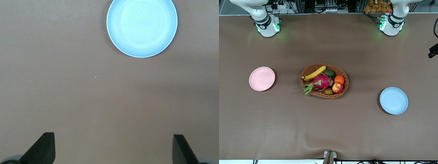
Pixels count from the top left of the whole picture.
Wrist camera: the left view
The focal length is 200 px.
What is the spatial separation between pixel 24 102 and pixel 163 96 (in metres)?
0.445

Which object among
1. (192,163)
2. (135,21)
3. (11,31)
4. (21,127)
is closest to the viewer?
(192,163)

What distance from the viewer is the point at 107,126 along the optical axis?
26.30 inches

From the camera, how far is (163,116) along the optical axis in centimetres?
64.1

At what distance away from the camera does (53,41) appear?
1.987ft

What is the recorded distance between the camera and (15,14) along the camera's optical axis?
594 mm

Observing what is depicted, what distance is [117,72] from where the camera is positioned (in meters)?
0.615

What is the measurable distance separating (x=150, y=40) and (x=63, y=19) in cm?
26.2

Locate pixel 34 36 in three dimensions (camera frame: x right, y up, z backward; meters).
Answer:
(-0.221, 0.135, -0.607)

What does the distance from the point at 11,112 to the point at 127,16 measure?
48.5 cm

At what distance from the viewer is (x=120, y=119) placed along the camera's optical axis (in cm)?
65.7

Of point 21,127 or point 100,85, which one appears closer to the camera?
point 100,85

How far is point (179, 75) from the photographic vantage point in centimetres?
60.0

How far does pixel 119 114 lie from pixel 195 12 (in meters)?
0.387

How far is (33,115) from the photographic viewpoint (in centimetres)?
68.0

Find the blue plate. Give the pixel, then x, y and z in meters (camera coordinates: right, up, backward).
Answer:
(142, 21), at (0.096, 0.175, -0.561)

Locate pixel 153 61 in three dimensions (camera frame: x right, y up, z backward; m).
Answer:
(0.132, 0.063, -0.595)

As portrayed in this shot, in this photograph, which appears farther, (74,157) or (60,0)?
(74,157)
